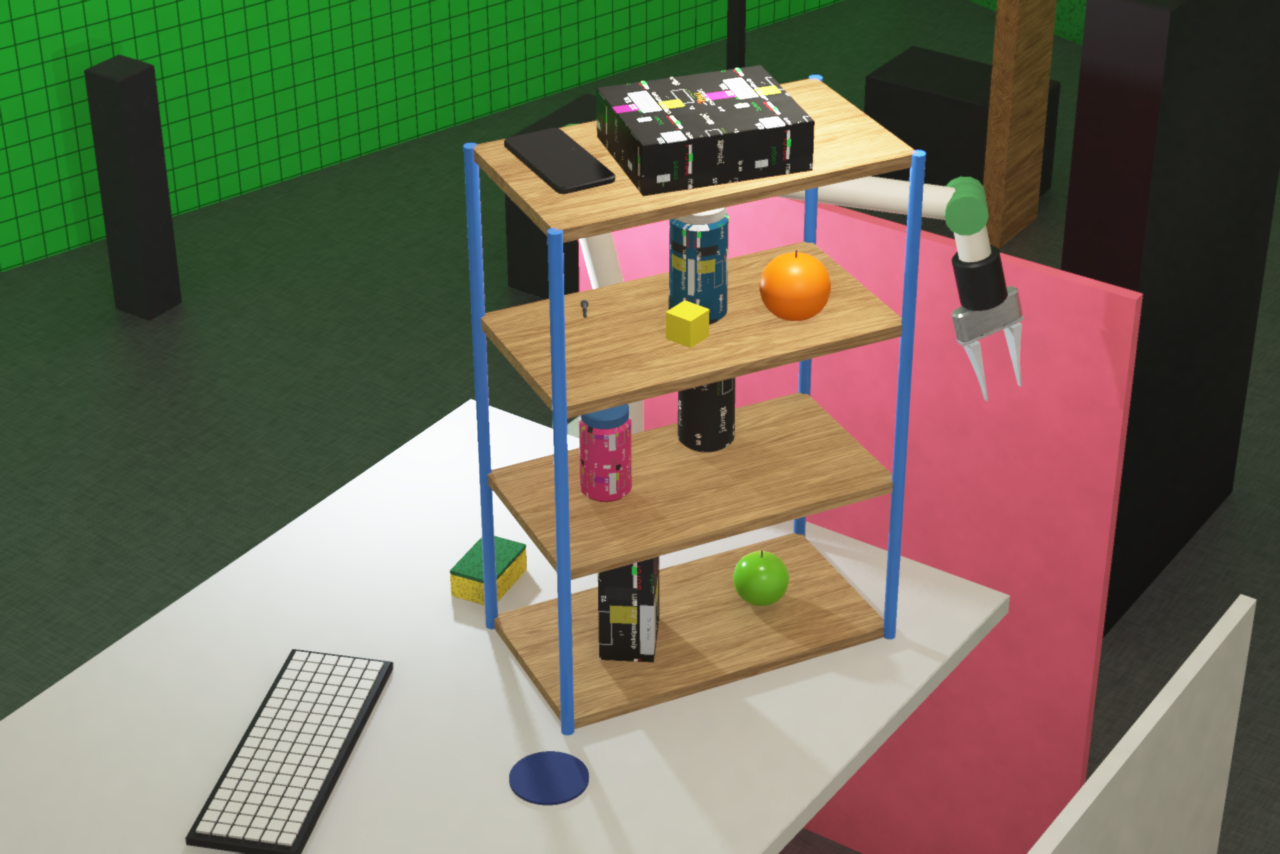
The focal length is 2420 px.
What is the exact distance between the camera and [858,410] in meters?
3.48

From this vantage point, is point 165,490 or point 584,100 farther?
point 584,100

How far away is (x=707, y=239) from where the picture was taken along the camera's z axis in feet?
8.92

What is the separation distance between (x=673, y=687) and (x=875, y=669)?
0.834ft

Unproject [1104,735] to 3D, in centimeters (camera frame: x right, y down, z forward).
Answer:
(79.4, 52.8, 413.6)

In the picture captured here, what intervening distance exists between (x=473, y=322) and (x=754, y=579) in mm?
500

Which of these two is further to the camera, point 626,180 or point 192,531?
point 192,531

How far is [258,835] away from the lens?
2.68 meters

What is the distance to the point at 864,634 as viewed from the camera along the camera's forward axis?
117.98 inches

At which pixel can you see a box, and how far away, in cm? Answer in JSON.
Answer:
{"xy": [704, 130], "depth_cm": 258.3}

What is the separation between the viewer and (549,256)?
2.52 m

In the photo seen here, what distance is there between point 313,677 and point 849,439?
715mm

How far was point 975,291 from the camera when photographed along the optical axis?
310.8 centimetres

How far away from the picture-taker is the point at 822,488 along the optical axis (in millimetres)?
2883

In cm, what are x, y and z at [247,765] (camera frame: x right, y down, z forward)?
(-45.2, 39.0, 278.3)

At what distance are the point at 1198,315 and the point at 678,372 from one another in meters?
1.85

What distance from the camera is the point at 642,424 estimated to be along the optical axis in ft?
10.71

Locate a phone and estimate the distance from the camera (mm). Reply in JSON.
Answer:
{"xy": [559, 161], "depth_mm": 2641}

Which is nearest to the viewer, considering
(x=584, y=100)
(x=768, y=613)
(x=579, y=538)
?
(x=579, y=538)
